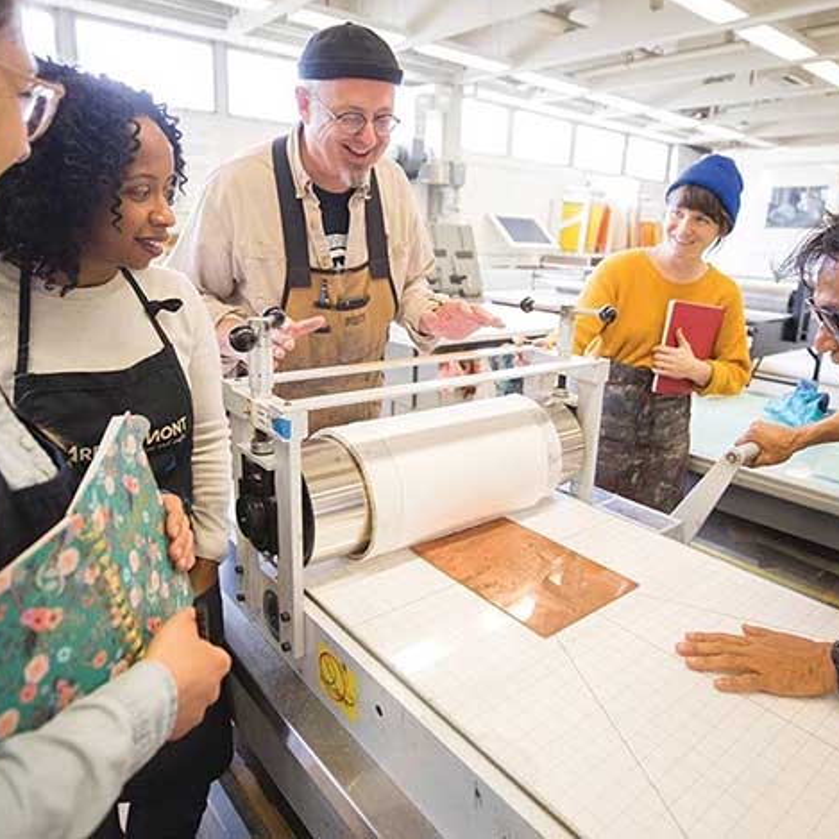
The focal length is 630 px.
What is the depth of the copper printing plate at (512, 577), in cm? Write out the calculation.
Opposite edges: (416, 548), (635, 587)
Physical size: about 39.0 cm
Size in pixels = sqrt((635 - 416)^2 + (587 - 548)^2) = 222 px
Depth = focal length * physical size / size in pixels = 630 * 39.0 / 222 = 110.7 cm
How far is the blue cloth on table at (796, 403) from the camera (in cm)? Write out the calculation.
Opposite edges: (763, 408), (829, 408)
Physical size: about 25.6 cm
Size in pixels = 829 - 763 = 66 px
Depth = focal length * physical size / size in pixels = 630 * 25.6 / 66 = 244.4 cm
